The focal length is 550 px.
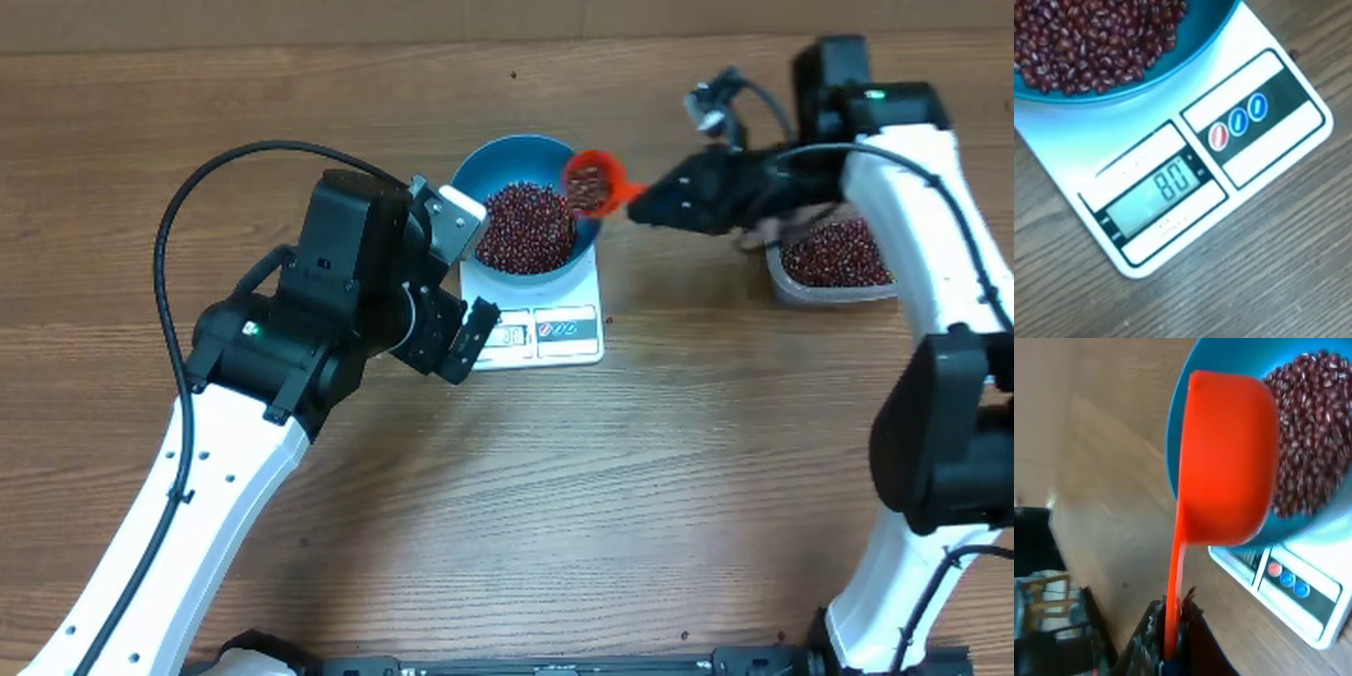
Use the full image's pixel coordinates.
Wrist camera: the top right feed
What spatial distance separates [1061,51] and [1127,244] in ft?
0.36

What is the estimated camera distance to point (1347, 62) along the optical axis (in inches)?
13.81

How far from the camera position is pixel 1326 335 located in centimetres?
32.1

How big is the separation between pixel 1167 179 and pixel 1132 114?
4.2 cm

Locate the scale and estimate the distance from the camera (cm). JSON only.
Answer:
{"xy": [1058, 166], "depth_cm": 30.0}

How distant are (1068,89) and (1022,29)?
0.136 ft

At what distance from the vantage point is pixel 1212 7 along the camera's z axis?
0.923ft

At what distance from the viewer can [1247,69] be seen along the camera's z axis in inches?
12.62

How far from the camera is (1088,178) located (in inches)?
11.86

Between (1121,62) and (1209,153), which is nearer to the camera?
(1121,62)

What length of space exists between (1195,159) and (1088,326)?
0.370 ft

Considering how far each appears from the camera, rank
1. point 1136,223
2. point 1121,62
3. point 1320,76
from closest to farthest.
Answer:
point 1121,62 < point 1136,223 < point 1320,76

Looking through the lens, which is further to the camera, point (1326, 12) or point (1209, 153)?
point (1326, 12)

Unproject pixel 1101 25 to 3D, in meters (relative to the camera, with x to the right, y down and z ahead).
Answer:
(-0.043, -0.075, 0.281)

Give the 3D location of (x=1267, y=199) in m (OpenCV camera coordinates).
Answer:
(0.048, 0.018, 0.331)

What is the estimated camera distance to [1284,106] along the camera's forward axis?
0.32 meters

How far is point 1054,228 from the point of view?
0.32 metres

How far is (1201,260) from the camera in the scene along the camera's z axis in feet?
1.05
